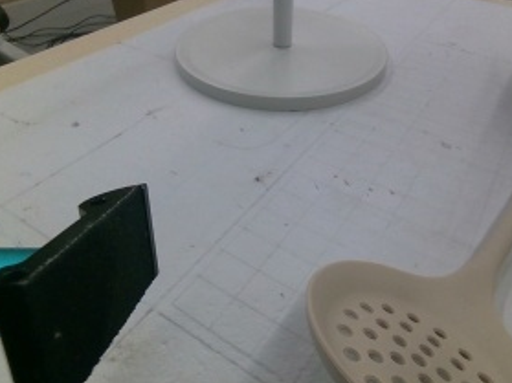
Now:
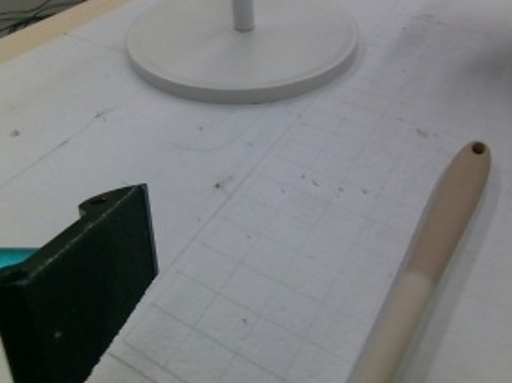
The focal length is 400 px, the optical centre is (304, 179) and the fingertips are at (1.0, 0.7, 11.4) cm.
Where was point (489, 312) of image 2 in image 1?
[504, 303]
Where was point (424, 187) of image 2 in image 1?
[447, 192]
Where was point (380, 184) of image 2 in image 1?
[407, 187]
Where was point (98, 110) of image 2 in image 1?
[148, 109]
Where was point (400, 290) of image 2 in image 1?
[422, 279]
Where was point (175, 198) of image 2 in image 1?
[218, 188]
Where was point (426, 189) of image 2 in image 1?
[449, 194]
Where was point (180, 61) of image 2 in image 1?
[224, 70]
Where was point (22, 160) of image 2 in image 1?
[82, 147]
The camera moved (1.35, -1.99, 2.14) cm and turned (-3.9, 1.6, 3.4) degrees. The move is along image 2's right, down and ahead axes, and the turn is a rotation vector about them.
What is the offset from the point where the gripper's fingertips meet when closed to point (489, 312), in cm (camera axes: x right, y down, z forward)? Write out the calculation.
Match in image 1: (504, 303)
Lens distortion: small
Without the rotation = (504, 303) rotated by (3.9, -1.6, -3.4) degrees = (493, 261)
Shift in y = 261 − 312 = -51 px
Pixels from centre = 261 − 179 = 82 px
Depth = (focal length × move down − pixels from centre × move ahead) / shift = (400 × (-1.99) − 82 × 2.14) / (-51) = (-796 − 175.48) / (-51) = -971.48 / (-51) = 19.0 cm
Right of the camera = (x − centre x) × depth / focal length = (489 − 304) × 19.0 / 400 = 8.8 cm
Down from the camera = (y − centre y) × depth / focal length = (312 − 179) × 19.0 / 400 = 6.3 cm
From the fingertips = (right, down, depth) − fingertips = (8.8, 6.3, 19.0) − (1.0, 0.7, 11.4) = (7.8, 5.6, 7.6) cm
Would the fingertips close on that exact spot? no
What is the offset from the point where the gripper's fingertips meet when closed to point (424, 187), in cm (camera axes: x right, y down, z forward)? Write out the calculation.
Match in image 1: (447, 192)
Lens distortion: small
Without the rotation = (447, 192) rotated by (3.9, -1.6, -3.4) degrees = (434, 157)
Shift in y = 157 − 187 = -30 px
Pixels from centre = 157 − 179 = -22 px
Depth = (focal length × move down − pixels from centre × move ahead) / shift = (400 × (-1.99) − (-22) × 2.14) / (-30) = (-796 − (-47.08)) / (-30) = -748.92 / (-30) = 25.0 cm
Right of the camera = (x − centre x) × depth / focal length = (424 − 304) × 25.0 / 400 = 7.5 cm
Down from the camera = (y − centre y) × depth / focal length = (187 − 179) × 25.0 / 400 = 0.5 cm
From the fingertips = (right, down, depth) − fingertips = (7.5, 0.5, 25.0) − (1.0, 0.7, 11.4) = (6.5, -0.2, 13.6) cm
Would the fingertips close on that exact spot? no
